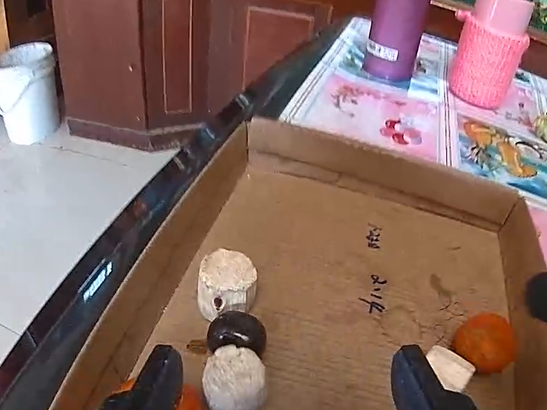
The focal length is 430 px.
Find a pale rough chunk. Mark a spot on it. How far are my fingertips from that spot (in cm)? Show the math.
Where the fingertips would meet: pixel (286, 351), depth ≈ 13.1 cm
Pale rough chunk: pixel (233, 379), depth ≈ 15.9 cm
Forward = object depth − fingertip depth = 15.9 − 13.1 = 2.8 cm
Right of the fingertips ≈ -2.1 cm
Down from the fingertips ≈ 1.9 cm
Straight-line distance = √(forward² + right² + down²) = √(2.8² + (-2.1)² + 1.9²) = 4.0 cm
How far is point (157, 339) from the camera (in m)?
0.201
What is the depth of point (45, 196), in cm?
136.9
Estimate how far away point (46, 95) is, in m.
1.513
